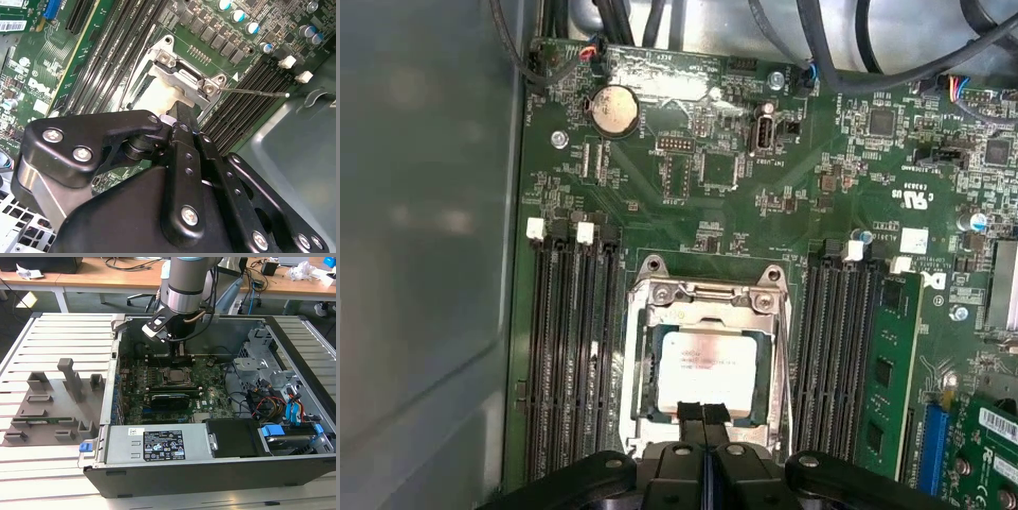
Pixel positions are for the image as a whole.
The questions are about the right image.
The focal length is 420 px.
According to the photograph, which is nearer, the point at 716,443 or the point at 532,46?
the point at 716,443

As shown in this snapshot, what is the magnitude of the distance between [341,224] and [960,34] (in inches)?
10.49

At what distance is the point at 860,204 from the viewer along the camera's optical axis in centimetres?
19.8

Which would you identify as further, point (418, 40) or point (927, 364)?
point (927, 364)

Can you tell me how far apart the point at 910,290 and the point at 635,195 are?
12.5 cm

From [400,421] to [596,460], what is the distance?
0.194 feet

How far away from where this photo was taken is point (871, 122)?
195mm

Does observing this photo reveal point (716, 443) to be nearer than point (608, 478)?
No

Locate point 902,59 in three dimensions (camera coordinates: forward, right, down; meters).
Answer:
(0.208, 0.112, -0.100)

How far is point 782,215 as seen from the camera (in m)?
0.20

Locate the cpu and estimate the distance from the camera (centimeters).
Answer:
[702, 366], 19.1 centimeters

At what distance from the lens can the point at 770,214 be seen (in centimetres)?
19.6

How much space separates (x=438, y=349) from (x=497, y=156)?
3.11 inches

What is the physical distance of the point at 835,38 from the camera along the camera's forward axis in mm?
204

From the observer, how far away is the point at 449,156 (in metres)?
0.13

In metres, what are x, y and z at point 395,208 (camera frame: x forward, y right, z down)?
(0.105, -0.072, -0.013)

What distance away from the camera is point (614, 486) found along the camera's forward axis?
101mm

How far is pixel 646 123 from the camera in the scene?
0.19 meters
